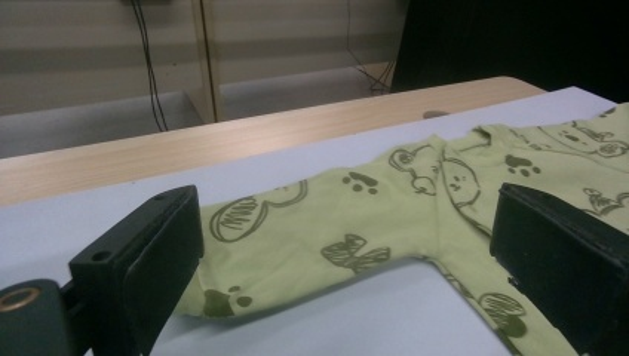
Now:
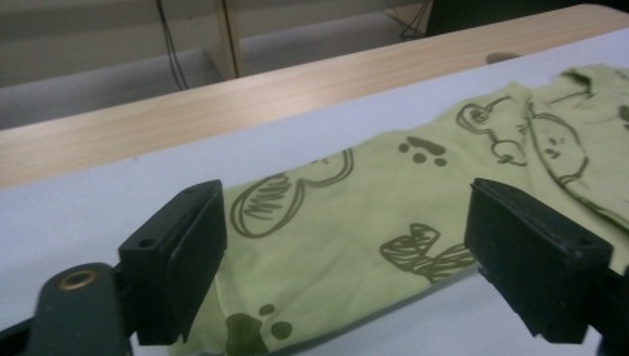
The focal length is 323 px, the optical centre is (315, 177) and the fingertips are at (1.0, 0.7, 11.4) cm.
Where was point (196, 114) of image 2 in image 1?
[182, 150]
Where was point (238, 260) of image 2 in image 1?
[214, 256]
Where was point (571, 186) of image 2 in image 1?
[463, 209]
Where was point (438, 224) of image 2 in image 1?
[366, 235]
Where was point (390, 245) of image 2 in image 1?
[329, 248]
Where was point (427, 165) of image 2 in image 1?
[363, 193]
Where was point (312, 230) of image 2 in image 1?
[272, 237]
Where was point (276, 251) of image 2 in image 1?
[244, 251]
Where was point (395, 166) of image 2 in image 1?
[338, 193]
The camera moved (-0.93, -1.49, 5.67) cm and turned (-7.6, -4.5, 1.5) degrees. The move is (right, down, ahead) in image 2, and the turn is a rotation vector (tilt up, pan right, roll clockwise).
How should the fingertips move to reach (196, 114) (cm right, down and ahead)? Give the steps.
Match in image 1: (182, 150)
Lens distortion: small, but there's too little parallax to triangulate reliably
Depth by eye ≈ 26.2 cm
Right of the camera = (x - centre x) · depth / focal length = (196 - 315) · 26.2 / 323 = -9.7 cm
Down from the camera = (y - centre y) · depth / focal length = (114 - 177) · 26.2 / 323 = -5.1 cm
Offset = (right, down, depth) - fingertips = (-9.7, -5.1, 26.2) - (1.0, 0.7, 11.4) = (-10.7, -5.8, 14.8) cm
Between the fingers? no
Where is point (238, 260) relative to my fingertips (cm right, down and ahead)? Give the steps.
Match in image 1: (214, 256)
Lens distortion: small
Corrected for the turn = (214, 256) rotated by (7.6, 4.5, -1.5) degrees = (245, 213)
Shift in y = 213 - 260 = -47 px
Pixels from centre = 213 - 177 = 36 px
Depth = (focal length · move down - pixels from centre · move ahead) / shift = (323 · (-1.49) - 36 · 5.67) / (-47) = (-481.27 - 204.12) / (-47) = -685.39 / (-47) = 14.6 cm
Right of the camera = (x - centre x) · depth / focal length = (238 - 315) · 14.6 / 323 = -3.5 cm
Down from the camera = (y - centre y) · depth / focal length = (260 - 177) · 14.6 / 323 = 3.8 cm
Offset = (right, down, depth) - fingertips = (-3.5, 3.8, 14.6) - (1.0, 0.7, 11.4) = (-4.5, 3.1, 3.2) cm
Between the fingers? no
